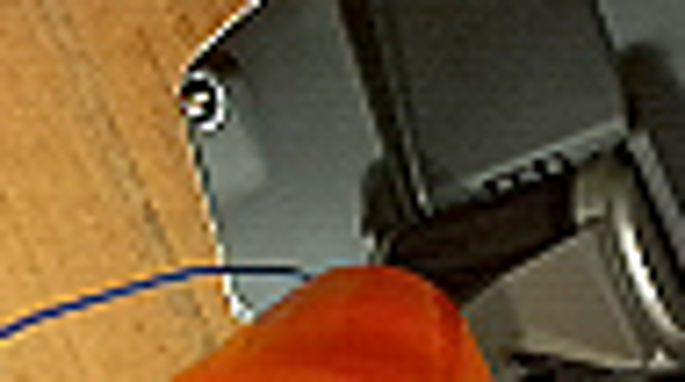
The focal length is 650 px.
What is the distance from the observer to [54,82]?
1229 millimetres

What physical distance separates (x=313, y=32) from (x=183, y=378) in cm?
46.4

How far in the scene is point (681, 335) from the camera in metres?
0.32

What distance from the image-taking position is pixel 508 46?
459mm

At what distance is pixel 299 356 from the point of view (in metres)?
0.10

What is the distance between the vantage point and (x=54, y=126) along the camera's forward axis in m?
1.25

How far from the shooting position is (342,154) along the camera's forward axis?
52.9 cm

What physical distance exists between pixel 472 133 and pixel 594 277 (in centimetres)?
20.3

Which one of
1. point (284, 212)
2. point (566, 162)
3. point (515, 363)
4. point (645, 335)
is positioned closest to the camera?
point (515, 363)

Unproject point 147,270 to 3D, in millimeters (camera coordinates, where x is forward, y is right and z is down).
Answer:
(1161, -331, 137)

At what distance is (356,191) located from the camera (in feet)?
1.72

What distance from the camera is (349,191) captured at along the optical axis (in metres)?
0.53

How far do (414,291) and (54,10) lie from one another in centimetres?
120.9

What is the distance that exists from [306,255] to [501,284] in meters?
0.32

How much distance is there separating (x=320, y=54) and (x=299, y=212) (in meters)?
0.14

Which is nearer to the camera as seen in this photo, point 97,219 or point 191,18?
point 191,18

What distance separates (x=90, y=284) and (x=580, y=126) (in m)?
1.07

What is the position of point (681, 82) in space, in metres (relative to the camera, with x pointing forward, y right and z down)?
(0.354, 0.193, -0.062)

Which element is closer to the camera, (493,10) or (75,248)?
(493,10)

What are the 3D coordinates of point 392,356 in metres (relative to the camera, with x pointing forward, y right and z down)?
(0.107, 0.008, 0.027)

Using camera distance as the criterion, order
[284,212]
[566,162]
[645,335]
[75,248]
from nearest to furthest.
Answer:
[645,335], [566,162], [284,212], [75,248]

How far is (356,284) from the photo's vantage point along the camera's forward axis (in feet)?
0.49
